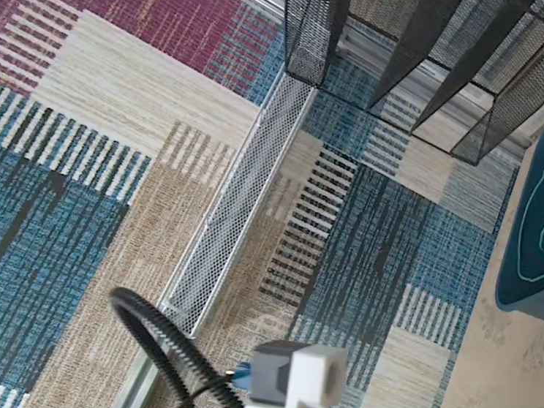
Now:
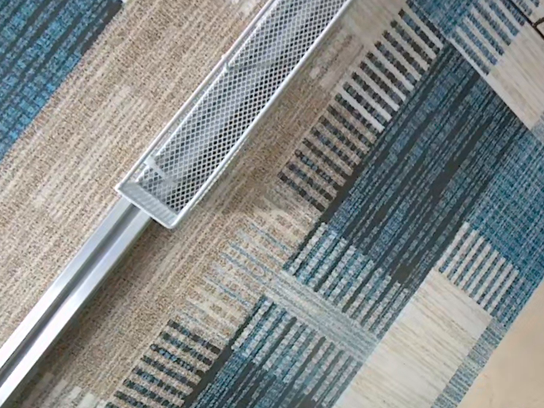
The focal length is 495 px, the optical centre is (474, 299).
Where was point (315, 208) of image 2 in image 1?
[291, 305]
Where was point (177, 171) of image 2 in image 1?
[186, 305]
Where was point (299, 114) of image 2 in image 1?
[264, 242]
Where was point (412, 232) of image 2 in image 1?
[368, 303]
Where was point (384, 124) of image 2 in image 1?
[327, 232]
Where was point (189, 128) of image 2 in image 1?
[189, 271]
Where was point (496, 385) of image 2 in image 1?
[456, 390]
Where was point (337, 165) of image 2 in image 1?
[300, 270]
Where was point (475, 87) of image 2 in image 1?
[388, 187]
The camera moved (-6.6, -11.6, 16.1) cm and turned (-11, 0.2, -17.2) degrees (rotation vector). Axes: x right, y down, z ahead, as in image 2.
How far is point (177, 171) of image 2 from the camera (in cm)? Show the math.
Match in image 1: (186, 305)
Lens distortion: small, but non-square pixels can throw off triangulation
Estimated depth ≈ 45.5 cm
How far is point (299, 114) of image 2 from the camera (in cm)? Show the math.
Match in image 1: (264, 242)
Lens distortion: small, but non-square pixels can throw off triangulation
Estimated depth ≈ 54.6 cm
